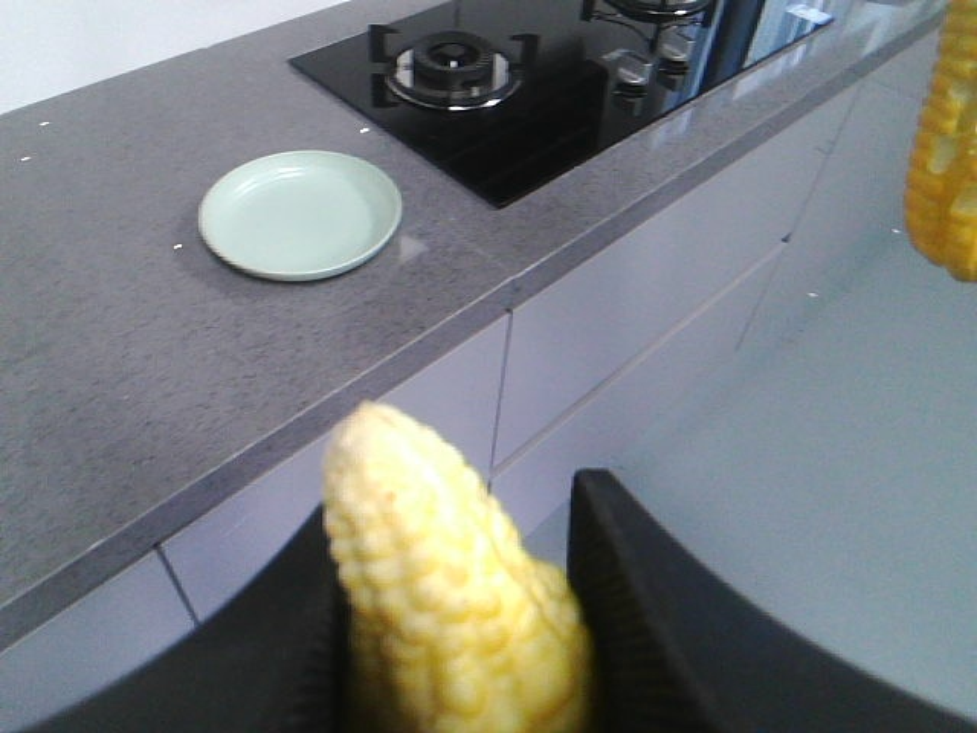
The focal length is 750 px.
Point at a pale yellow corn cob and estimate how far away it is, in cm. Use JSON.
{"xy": [469, 637], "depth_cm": 8.7}
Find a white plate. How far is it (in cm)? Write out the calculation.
Position in the image: (299, 214)
Opposite edges: (199, 215), (400, 215)
Size in the image = 400 - 199 = 201 px
True size ≈ 19.8 cm
Distance from the camera = focal length * true size / size in the image = 750 * 19.8 / 201 = 73.9 cm
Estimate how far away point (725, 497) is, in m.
1.559
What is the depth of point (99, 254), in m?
0.737
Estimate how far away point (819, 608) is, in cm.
141.0
